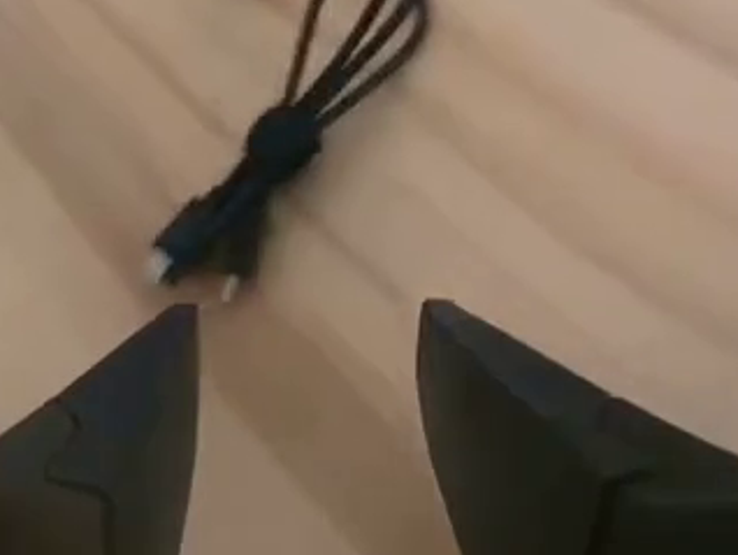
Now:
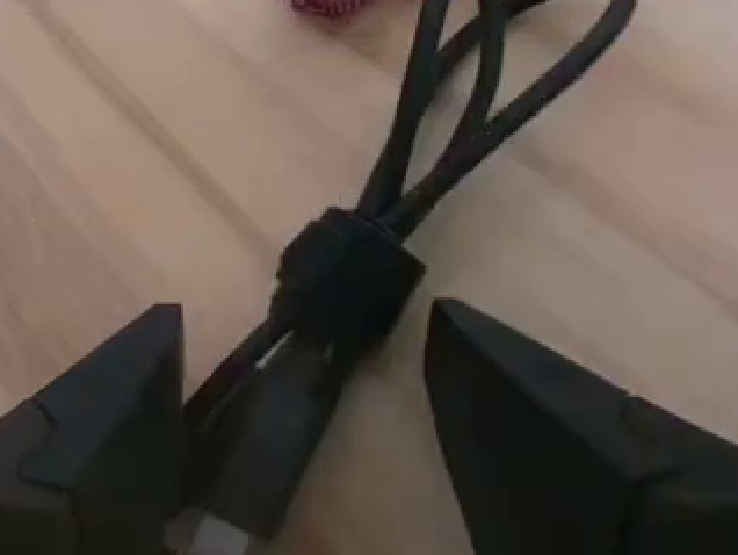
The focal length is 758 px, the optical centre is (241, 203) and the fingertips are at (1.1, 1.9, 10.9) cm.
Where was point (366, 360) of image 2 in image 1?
[279, 183]
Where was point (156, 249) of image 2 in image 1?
[152, 126]
